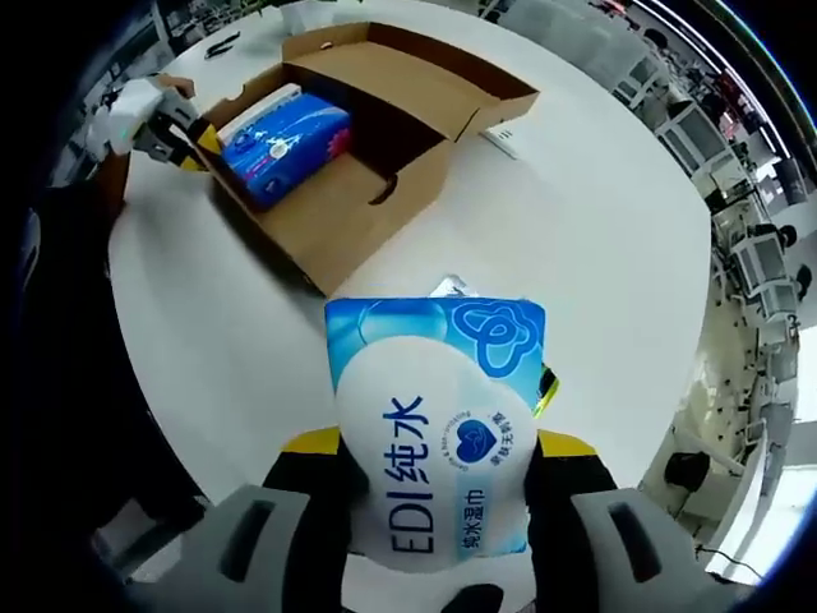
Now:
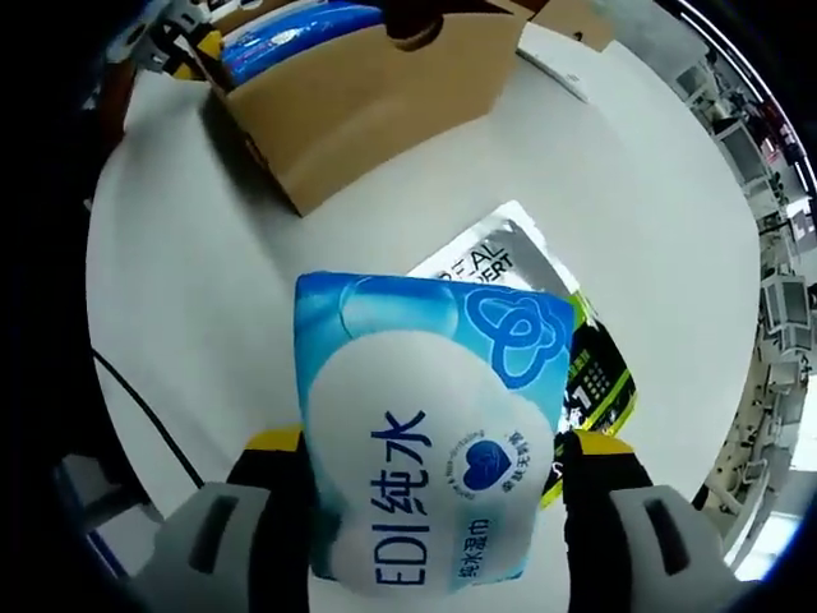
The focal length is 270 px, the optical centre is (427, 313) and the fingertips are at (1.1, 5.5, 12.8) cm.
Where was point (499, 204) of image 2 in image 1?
[457, 271]
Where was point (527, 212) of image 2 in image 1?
[482, 274]
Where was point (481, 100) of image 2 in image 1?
[431, 194]
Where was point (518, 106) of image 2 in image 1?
[462, 182]
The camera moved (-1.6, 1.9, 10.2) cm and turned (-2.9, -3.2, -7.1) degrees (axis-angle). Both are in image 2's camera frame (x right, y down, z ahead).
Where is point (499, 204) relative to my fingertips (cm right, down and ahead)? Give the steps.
Match in image 1: (457, 271)
Lens distortion: too large to triangulate
Depth ≈ 14.8 cm
Right of the camera ≈ 4.3 cm
Down from the camera ≈ -6.5 cm
From the fingertips = (right, down, depth) - fingertips = (4.3, -6.5, 14.8) - (1.1, 5.5, 12.8) = (3.2, -12.0, 2.0) cm
Between the fingers? no
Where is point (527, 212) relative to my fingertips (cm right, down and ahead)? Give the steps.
Match in image 1: (482, 274)
Lens distortion: too large to triangulate
Depth ≈ 15.0 cm
Right of the camera ≈ 6.2 cm
Down from the camera ≈ -6.2 cm
From the fingertips = (right, down, depth) - fingertips = (6.2, -6.2, 15.0) - (1.1, 5.5, 12.8) = (5.1, -11.7, 2.2) cm
Between the fingers? no
